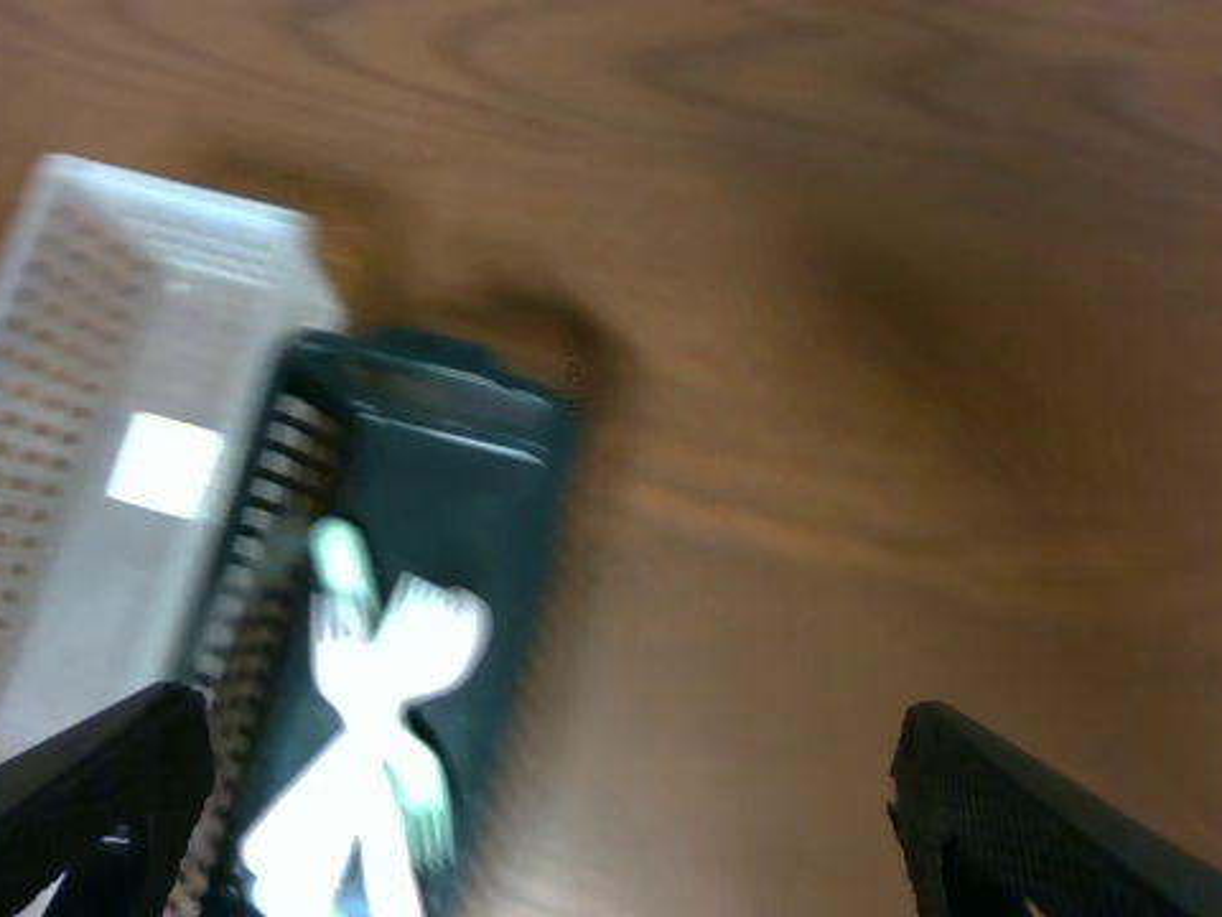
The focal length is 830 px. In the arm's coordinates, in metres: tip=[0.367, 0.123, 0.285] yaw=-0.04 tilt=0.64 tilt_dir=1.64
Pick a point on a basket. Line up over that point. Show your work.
Basket: pixel (39, 559)
Spot straight below the gripper: (599, 661)
Offset right in the image ≈ -0.269 m
Offset up in the image ≈ 0.045 m
Image right, in the arm's axes = (cos(yaw), sin(yaw)) = (cos(-0.04), sin(-0.04)) = (0.999, -0.040)
Image up, in the arm's axes = (-sin(yaw), cos(yaw)) = (0.040, 0.999)
Move = offset right · image right + offset up · image up = -0.269 · (0.999, -0.040) + 0.045 · (0.040, 0.999) = (-0.267, 0.056) m
Goal = tip + move = (0.367, 0.123) + (-0.267, 0.056) = (0.100, 0.179) m
Length of the move = √((-0.267)² + 0.056²) = 0.273 m
Lined up to begin with (within 0.02 m)? 0.273 ≥ 0.02, so no
